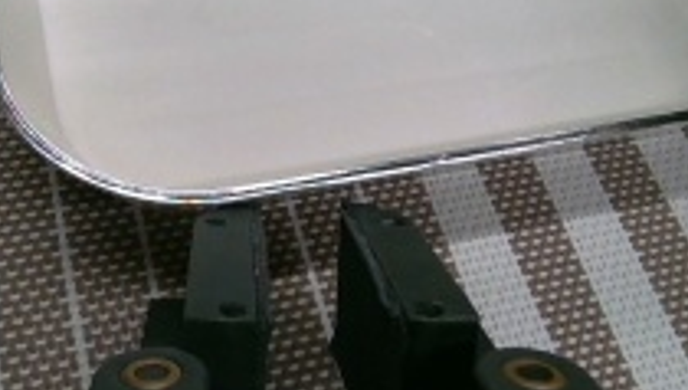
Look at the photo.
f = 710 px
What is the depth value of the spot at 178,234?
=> Roughly 105 millimetres
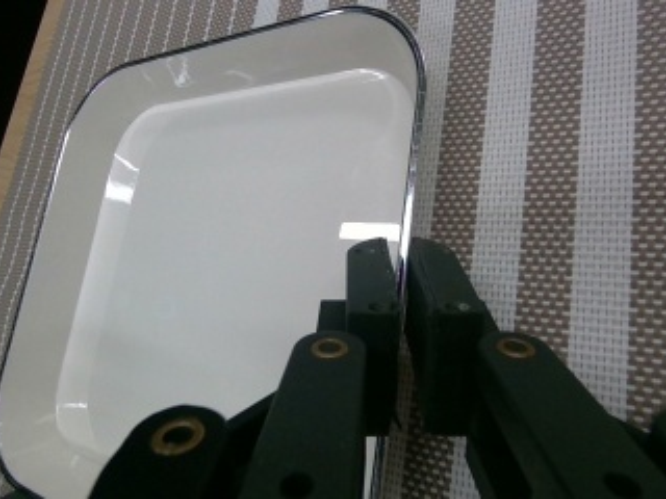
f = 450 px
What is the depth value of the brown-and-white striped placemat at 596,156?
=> Roughly 99 millimetres
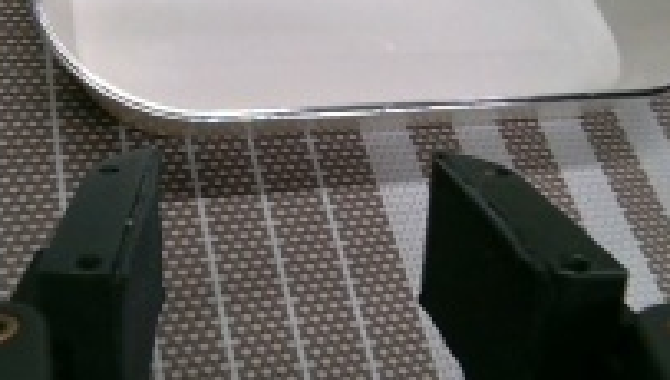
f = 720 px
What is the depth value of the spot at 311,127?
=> Roughly 146 millimetres
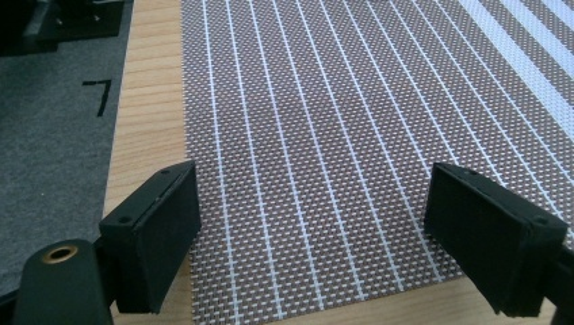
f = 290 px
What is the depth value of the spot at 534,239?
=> Roughly 57 millimetres
